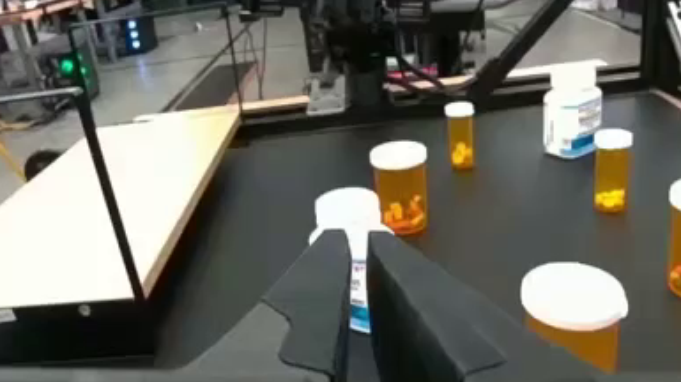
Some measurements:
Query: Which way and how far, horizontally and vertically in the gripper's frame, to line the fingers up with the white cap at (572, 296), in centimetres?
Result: Right 11.5 cm, down 9.3 cm.
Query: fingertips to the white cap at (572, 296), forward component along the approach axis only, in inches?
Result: About 5.1 in.
